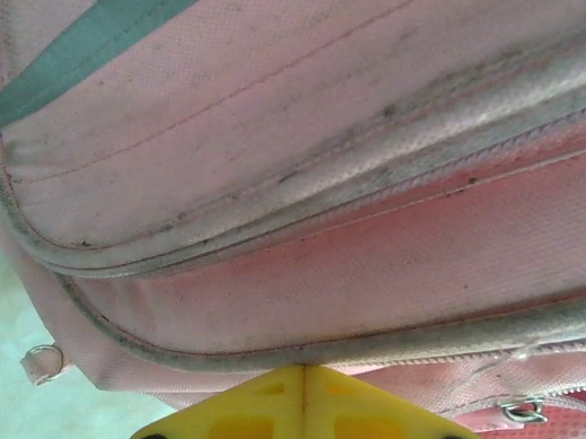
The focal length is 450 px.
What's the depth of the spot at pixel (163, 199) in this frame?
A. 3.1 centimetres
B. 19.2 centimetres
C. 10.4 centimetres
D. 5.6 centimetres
C. 10.4 centimetres

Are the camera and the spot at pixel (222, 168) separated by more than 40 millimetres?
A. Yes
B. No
A. Yes

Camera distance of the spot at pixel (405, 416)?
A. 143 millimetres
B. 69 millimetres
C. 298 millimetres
B. 69 millimetres

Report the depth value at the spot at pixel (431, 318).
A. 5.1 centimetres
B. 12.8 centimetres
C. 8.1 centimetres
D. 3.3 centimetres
C. 8.1 centimetres

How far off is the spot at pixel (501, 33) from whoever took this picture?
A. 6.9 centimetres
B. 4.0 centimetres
A. 6.9 centimetres

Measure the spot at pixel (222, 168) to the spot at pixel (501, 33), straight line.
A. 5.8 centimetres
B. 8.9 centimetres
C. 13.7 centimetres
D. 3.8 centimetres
A. 5.8 centimetres

